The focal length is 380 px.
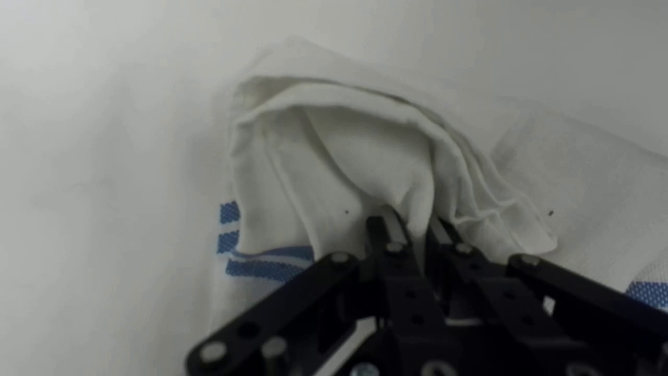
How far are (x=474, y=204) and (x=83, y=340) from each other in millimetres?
206

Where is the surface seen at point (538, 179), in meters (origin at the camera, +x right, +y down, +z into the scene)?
(0.089, -0.004, 0.167)

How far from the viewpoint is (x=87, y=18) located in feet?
0.587

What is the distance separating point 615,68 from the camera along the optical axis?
16.3 centimetres

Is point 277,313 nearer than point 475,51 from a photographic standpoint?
Yes

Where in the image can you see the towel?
[334, 147]

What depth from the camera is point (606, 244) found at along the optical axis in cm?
16.0

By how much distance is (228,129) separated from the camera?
6.47 inches

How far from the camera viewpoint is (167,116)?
18.2 centimetres

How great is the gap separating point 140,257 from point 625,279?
22.0 centimetres

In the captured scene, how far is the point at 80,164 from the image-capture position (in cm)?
18.8

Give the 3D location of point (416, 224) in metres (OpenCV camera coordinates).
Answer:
(0.033, 0.014, 0.154)

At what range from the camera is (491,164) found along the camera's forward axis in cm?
15.9

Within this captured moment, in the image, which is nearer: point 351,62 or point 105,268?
point 351,62

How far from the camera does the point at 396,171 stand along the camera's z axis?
0.164 metres

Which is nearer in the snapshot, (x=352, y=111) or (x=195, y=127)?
(x=352, y=111)

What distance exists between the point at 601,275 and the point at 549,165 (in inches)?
1.97

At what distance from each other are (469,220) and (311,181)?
0.069m
